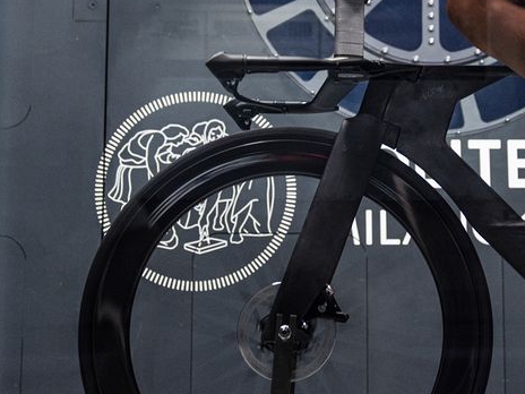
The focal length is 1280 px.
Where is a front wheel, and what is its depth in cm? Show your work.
Location: (230, 280)
Edges: (84, 296), (487, 313)
Span in pixels = √((487 − 84)² + (313 − 296)²) = 403 px
Actual span ≈ 67.1 cm
Depth = focal length × actual span / span in pixels = 1280 × 67.1 / 403 = 213.1 cm
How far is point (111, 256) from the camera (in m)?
2.085
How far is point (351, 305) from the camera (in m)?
2.130
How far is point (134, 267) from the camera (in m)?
2.096
